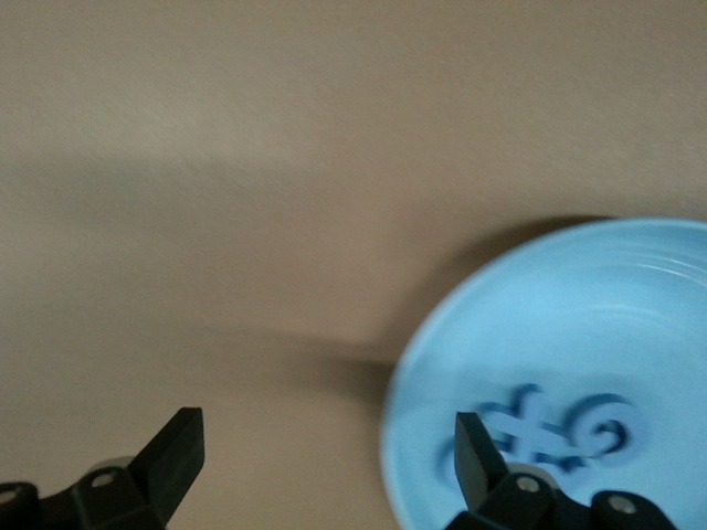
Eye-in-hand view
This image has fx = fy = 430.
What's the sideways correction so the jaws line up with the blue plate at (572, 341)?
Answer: 4.2 inches right
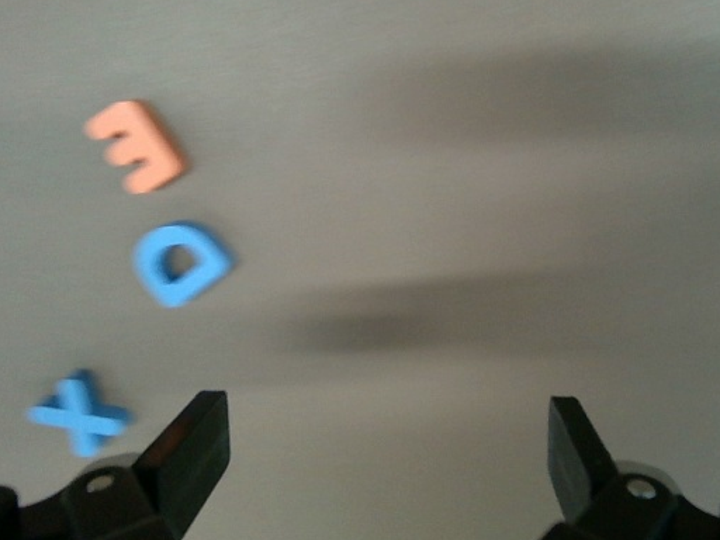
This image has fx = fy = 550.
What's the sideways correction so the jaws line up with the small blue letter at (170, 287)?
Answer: 3.5 inches left
